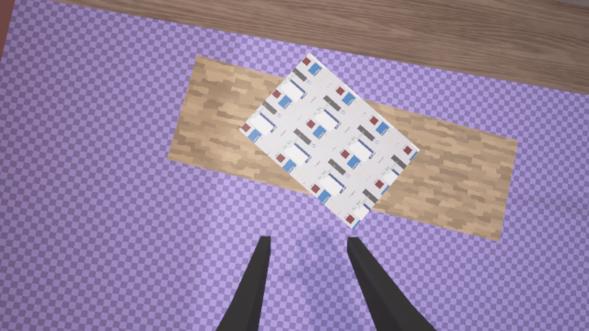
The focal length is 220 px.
**Please compute the straight-line distance between pixel [256, 124] and pixel [413, 53].
1: 58.1 centimeters
2: 112.5 centimeters**
2

**Let me know the depth of pixel [413, 53].
1: 116.3 centimeters
2: 194.8 centimeters**
1

**How far is pixel [220, 258] from me, looking through this camera?
1: 42.1 centimeters
2: 23.0 centimeters
3: 77.0 centimeters
4: 12.6 centimeters**
1

**Now determine: pixel [426, 17] or pixel [256, 124], which is farther from the camera?
1: pixel [426, 17]
2: pixel [256, 124]**
1

**At what distance from the camera does pixel [560, 275] appear?
1: 22.3 centimeters
2: 45.2 centimeters
3: 11.0 centimeters**
2

**So how far away from us is pixel [490, 238] in this picture?
1: 81.2 centimeters
2: 24.7 centimeters
3: 147.3 centimeters
4: 44.7 centimeters**
4

**how far between pixel [490, 238] and pixel [220, 258]
1: 82.0 centimeters
2: 53.3 centimeters
3: 126.1 centimeters**
2

